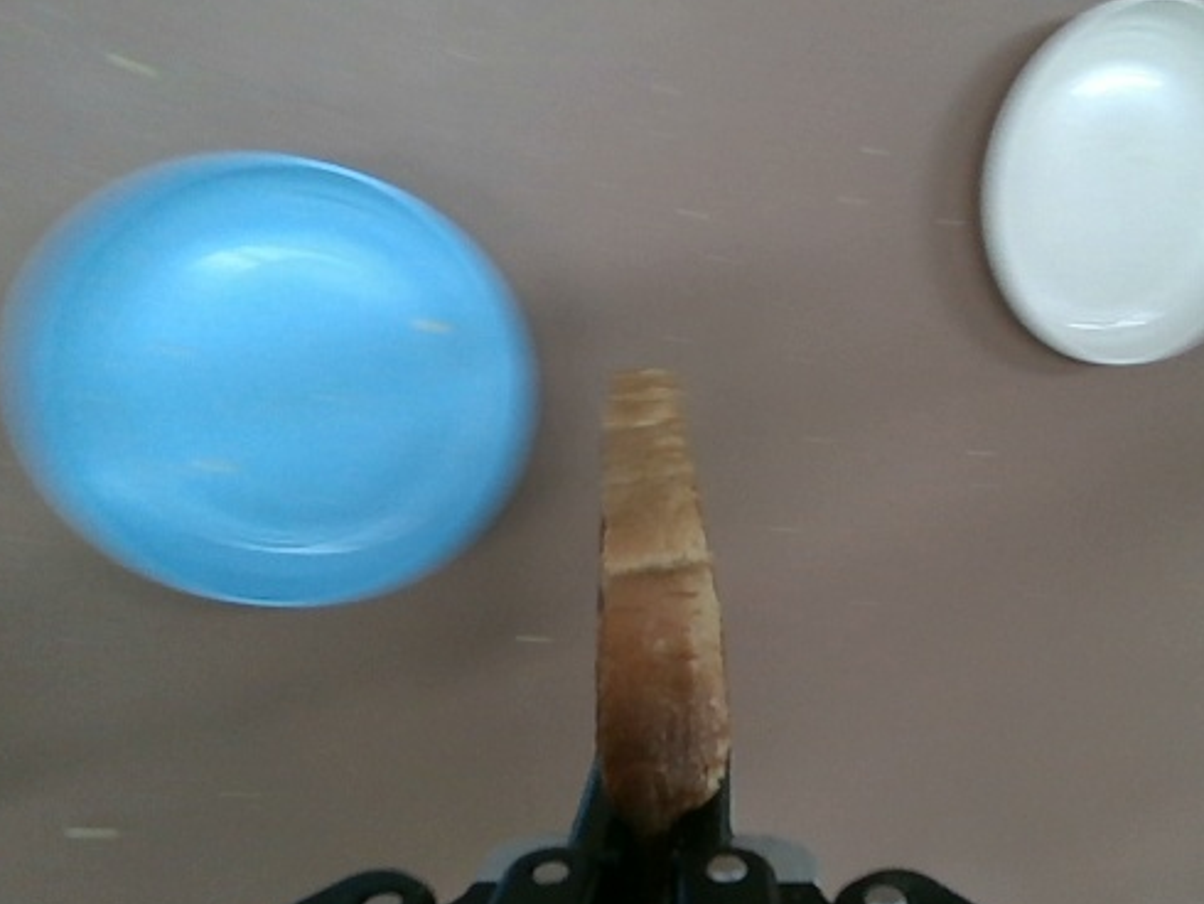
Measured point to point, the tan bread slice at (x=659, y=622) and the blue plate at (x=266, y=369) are 0.352 meters apart.
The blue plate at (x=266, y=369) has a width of 0.218 meters.
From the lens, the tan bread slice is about 0.128 meters away.
